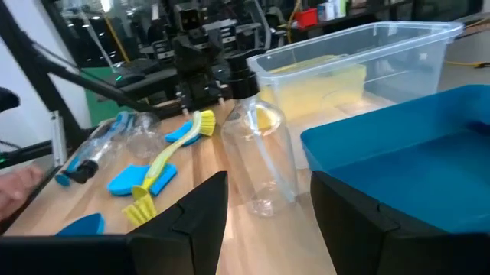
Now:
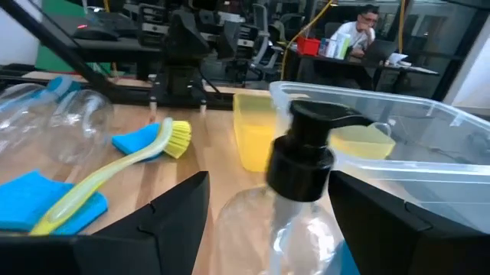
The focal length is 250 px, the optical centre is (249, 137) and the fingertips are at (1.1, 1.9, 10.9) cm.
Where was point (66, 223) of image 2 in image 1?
[157, 180]
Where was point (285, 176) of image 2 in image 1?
[237, 88]
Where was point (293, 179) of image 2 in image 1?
[241, 87]
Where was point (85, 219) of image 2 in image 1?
[166, 177]
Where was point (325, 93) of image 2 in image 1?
[294, 48]
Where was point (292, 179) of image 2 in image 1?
[240, 89]
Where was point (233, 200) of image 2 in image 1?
[228, 117]
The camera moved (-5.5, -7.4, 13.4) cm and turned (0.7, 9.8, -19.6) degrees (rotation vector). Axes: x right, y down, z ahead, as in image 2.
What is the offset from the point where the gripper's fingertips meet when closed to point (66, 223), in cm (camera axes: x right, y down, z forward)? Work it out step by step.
Match in image 1: (157, 180)
Lens distortion: small
With the camera's turn undone = (157, 180) rotated by (-0.7, -9.8, 19.6) degrees = (94, 143)
Shift in y = 143 − 223 = -80 px
Pixels from centre = 143 − 137 = 6 px
Depth = (focal length × move down − pixels from centre × move ahead) / shift = (250 × (-7.4) − 6 × 13.4) / (-80) = (-1850 − 80.4) / (-80) = -1930.4 / (-80) = 24.1 cm
Right of the camera ≈ -17.9 cm
Down from the camera ≈ 8.4 cm
Offset = (right, down, depth) − fingertips = (-17.9, 8.4, 24.1) − (1.1, 1.9, 10.9) = (-19.0, 6.5, 13.2) cm
Between the fingers? no
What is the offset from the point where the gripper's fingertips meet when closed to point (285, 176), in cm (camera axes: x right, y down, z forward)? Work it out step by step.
Match in image 1: (237, 88)
Lens distortion: small
With the camera's turn undone = (237, 88) rotated by (-0.7, -9.8, 19.6) degrees = (211, 82)
Shift in y = 82 − 176 = -94 px
Pixels from centre = 82 − 137 = -55 px
Depth = (focal length × move down − pixels from centre × move ahead) / shift = (250 × (-7.4) − (-55) × 13.4) / (-94) = (-1850 − (-737)) / (-94) = -1113 / (-94) = 11.8 cm
Right of the camera = (x − centre x) × depth / focal length = (285 − 249) × 11.8 / 250 = 1.7 cm
Down from the camera = (y − centre y) × depth / focal length = (176 − 137) × 11.8 / 250 = 1.8 cm
Offset = (right, down, depth) − fingertips = (1.7, 1.8, 11.8) − (1.1, 1.9, 10.9) = (0.6, -0.1, 0.9) cm
Between the fingers? maybe
